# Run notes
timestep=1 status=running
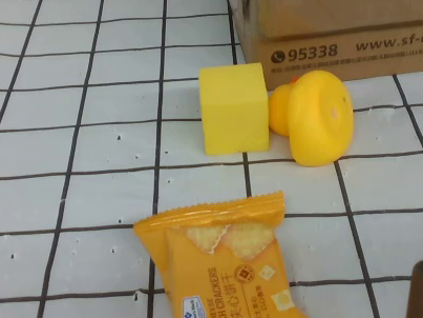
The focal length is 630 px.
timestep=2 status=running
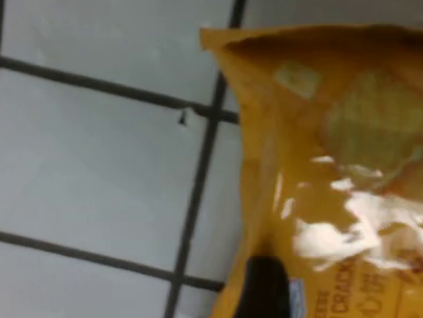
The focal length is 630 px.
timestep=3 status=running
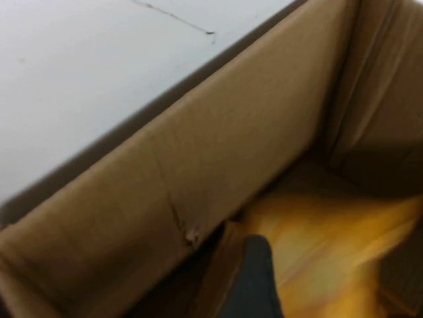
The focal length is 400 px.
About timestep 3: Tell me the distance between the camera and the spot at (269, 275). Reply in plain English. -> The spot at (269, 275) has a depth from the camera of 0.088 m.
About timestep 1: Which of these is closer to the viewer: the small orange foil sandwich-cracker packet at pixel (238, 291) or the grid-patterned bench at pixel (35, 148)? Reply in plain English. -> Of the two, the small orange foil sandwich-cracker packet at pixel (238, 291) and the grid-patterned bench at pixel (35, 148), the one nearest the camera is the small orange foil sandwich-cracker packet.
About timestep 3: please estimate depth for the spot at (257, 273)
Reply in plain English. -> The camera sees the spot at (257, 273) at a depth of 0.088 m.
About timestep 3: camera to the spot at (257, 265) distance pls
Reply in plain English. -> The estimated depth of the spot at (257, 265) from the camera is 0.091 m.
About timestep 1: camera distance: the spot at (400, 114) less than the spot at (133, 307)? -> No
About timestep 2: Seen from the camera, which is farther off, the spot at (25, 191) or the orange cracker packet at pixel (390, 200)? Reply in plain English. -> In terms of distance to the camera, between the spot at (25, 191) and the orange cracker packet at pixel (390, 200) the larger belongs to the spot at (25, 191).
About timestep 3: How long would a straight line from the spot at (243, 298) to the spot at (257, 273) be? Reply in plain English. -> Straight-line distance, the spot at (243, 298) to the spot at (257, 273): 0.010 m.
